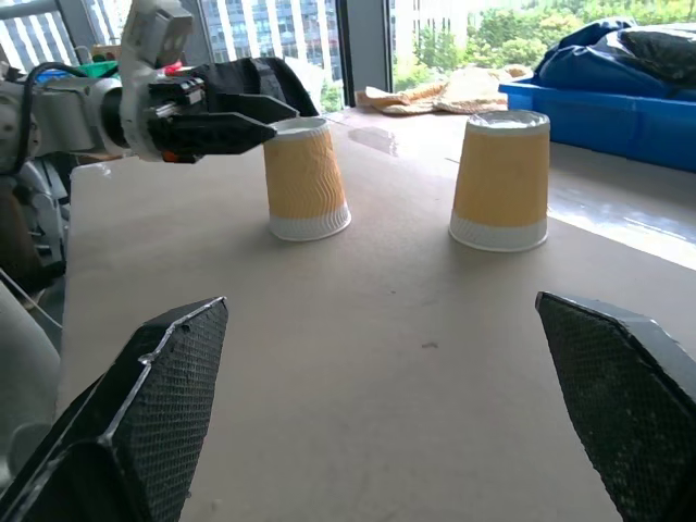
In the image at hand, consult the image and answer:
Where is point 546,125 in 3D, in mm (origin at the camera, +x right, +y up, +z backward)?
(132, 88, -275)

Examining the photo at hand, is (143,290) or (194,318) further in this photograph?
(143,290)

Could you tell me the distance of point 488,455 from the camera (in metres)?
0.168

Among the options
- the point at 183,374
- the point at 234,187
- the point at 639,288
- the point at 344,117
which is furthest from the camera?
the point at 344,117

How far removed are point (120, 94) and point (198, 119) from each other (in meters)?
0.083

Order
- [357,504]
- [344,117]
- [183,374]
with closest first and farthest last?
[183,374] → [357,504] → [344,117]

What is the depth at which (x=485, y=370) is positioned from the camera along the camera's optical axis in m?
0.207

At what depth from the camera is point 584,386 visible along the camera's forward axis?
82mm

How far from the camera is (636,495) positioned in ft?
0.220

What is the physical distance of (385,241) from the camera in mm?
330

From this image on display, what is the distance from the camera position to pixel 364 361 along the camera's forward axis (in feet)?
0.721

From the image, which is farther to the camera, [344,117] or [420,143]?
[344,117]

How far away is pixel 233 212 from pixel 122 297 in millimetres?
139

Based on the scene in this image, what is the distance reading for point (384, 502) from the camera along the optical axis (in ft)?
0.513

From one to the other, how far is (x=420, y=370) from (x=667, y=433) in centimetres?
15.2

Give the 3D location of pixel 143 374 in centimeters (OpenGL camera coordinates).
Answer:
(-3.0, -1.7, -6.5)

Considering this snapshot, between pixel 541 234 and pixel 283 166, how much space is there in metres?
0.194

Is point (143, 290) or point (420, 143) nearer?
point (143, 290)

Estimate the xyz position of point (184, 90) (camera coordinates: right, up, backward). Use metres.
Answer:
(-0.115, 0.124, -0.307)

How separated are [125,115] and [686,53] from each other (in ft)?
1.628

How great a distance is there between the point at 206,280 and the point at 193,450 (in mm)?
241

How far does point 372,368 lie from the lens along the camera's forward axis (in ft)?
0.706

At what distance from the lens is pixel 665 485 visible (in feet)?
0.202
